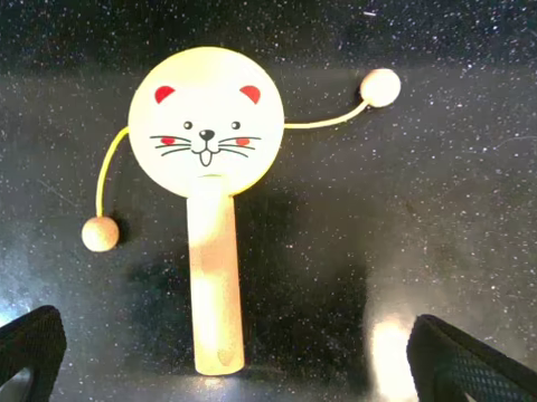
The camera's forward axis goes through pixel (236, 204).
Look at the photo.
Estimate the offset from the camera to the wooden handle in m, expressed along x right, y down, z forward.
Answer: [-0.008, -0.001, 0.113]
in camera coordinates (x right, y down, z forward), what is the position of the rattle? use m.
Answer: [-0.010, -0.023, 0.115]
